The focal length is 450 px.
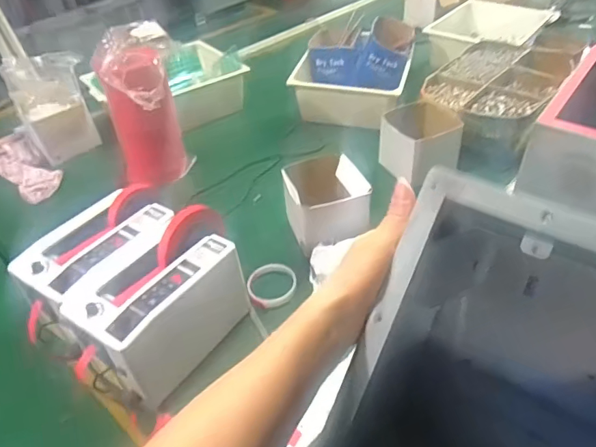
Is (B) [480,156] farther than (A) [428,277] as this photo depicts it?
Yes

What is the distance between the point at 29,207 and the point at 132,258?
495 millimetres

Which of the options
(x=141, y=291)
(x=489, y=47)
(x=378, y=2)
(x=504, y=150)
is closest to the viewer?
(x=141, y=291)

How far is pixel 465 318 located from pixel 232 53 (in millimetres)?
1001

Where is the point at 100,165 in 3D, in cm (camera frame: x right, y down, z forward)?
(-45.4, -13.5, 108.3)

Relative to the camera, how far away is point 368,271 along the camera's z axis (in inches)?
11.49

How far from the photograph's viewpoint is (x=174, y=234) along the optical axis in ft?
2.200

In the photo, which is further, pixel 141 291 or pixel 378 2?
pixel 378 2

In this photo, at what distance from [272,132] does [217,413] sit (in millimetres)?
856

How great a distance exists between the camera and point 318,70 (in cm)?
124.3

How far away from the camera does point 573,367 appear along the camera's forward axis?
50.7 cm

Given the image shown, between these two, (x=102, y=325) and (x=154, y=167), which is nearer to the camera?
(x=102, y=325)

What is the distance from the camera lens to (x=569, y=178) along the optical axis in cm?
56.1

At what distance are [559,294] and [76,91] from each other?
3.660 feet

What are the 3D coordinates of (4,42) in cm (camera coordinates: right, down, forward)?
(-69.7, -43.2, 113.4)

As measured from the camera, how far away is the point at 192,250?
667 millimetres

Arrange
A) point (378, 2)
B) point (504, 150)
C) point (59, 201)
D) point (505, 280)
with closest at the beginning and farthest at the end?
1. point (505, 280)
2. point (504, 150)
3. point (59, 201)
4. point (378, 2)

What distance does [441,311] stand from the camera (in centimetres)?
56.6

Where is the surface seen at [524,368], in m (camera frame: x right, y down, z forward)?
(0.274, 0.176, 0.530)

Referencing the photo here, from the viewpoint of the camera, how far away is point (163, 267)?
65.3cm

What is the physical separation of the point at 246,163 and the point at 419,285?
59.6 centimetres

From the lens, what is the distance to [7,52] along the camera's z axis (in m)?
1.139

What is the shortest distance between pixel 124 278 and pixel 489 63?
971mm
